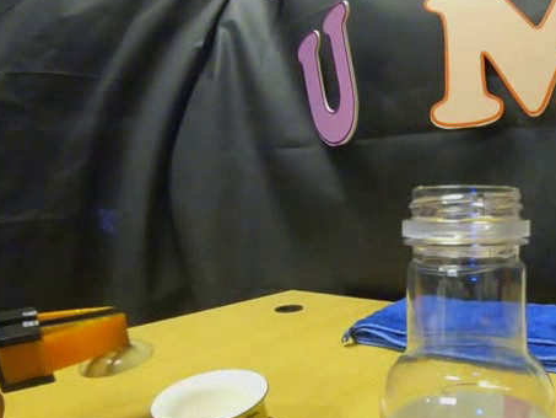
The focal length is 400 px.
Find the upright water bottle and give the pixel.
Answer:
[464,406]

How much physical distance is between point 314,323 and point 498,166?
1.324 feet

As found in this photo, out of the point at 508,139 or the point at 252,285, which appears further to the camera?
the point at 252,285

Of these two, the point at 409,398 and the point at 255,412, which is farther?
the point at 255,412

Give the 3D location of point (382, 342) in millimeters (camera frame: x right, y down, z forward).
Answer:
(122, 187, 451)

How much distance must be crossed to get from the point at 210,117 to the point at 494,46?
2.844 feet

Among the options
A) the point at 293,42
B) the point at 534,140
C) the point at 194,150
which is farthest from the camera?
the point at 194,150

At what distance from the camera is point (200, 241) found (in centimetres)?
124.3

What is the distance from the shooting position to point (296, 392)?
1.154ft

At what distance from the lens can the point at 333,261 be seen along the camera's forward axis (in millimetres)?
810

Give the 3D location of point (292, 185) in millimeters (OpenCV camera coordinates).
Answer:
(32, -59, 890)

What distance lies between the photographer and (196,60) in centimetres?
128.1

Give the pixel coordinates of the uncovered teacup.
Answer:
(211, 413)

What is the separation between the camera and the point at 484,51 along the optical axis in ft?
1.722

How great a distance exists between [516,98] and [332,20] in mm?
511

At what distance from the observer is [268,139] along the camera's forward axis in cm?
96.1

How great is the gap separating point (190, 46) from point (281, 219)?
0.844 m

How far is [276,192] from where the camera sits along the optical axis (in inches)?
36.82

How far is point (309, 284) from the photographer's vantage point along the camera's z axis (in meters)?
0.874
